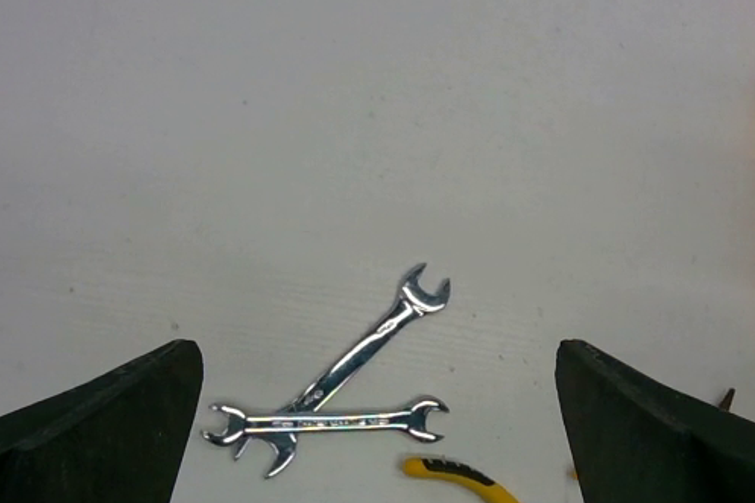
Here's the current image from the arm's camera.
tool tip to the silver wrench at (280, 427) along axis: 7.6 centimetres
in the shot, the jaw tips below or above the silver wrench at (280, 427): above
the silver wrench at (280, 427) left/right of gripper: left
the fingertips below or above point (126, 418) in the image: above
